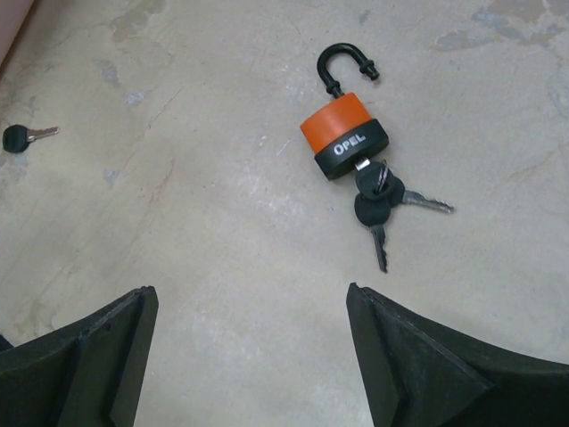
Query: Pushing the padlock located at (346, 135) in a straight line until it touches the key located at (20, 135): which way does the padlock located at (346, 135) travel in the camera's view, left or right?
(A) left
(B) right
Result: (A)
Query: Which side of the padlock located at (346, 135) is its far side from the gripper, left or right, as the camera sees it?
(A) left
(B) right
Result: (B)
